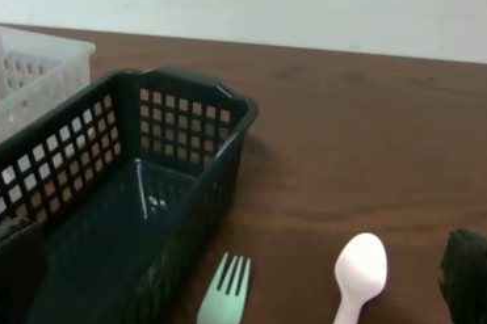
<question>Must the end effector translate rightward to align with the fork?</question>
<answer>No</answer>
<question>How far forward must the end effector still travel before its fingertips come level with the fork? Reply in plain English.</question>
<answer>In the gripper's forward direction, the gap from the tips to the fork measures 115 millimeters.</answer>
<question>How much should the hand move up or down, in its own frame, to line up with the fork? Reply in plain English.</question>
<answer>The up/down offset of the fork from the tool axis, in the tool frame, is 155 millimeters down.</answer>
